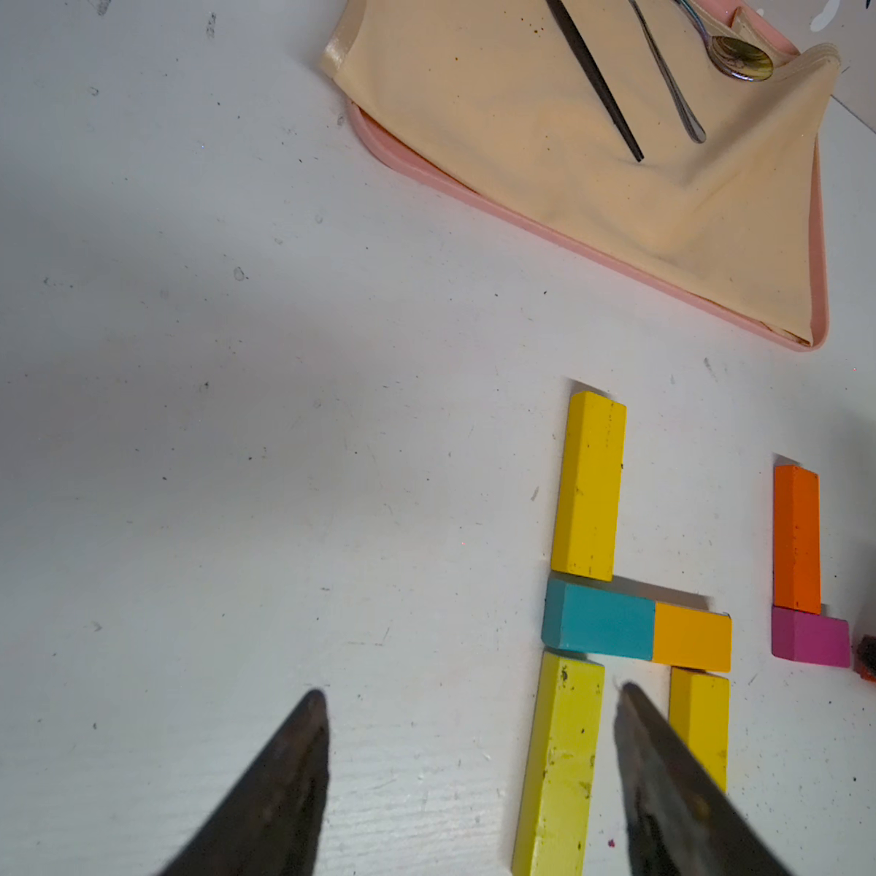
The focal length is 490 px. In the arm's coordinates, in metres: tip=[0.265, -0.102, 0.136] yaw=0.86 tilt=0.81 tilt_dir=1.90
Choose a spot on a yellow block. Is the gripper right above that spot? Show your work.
Yellow block: at (555, 801)
Spot straight below the gripper: (328, 619)
Offset right in the image ≈ 0.101 m
Offset up in the image ≈ -0.078 m
Image right, in the arm's axes = (cos(yaw), sin(yaw)) = (cos(0.86), sin(0.86)) = (0.652, 0.758)
Image up, in the arm's axes = (-sin(yaw), cos(yaw)) = (-0.758, 0.652)
Move = offset right × image right + offset up × image up = 0.101 × (0.652, 0.758) + (-0.078) × (-0.758, 0.652) = (0.125, 0.026) m
Target = tip + move = (0.265, -0.102) + (0.125, 0.026) = (0.390, -0.076) m
Distance to move = √(0.125² + 0.026²) = 0.128 m
Lined up (within 0.02 m)? 0.128 ≥ 0.02, so no
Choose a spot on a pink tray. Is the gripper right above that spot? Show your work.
Pink tray: at (385, 147)
Spot straight below the gripper: (328, 619)
Offset right in the image ≈ 0.014 m
Offset up in the image ≈ 0.202 m
Image right, in the arm's axes = (cos(yaw), sin(yaw)) = (cos(0.86), sin(0.86)) = (0.652, 0.758)
Image up, in the arm's axes = (-sin(yaw), cos(yaw)) = (-0.758, 0.652)
Move = offset right × image right + offset up × image up = 0.014 × (0.652, 0.758) + 0.202 × (-0.758, 0.652) = (-0.144, 0.142) m
Target = tip + move = (0.265, -0.102) + (-0.144, 0.142) = (0.121, 0.040) m
Distance to move = √((-0.144)² + 0.142²) = 0.202 m
Lined up (within 0.02 m)? 0.202 ≥ 0.02, so no
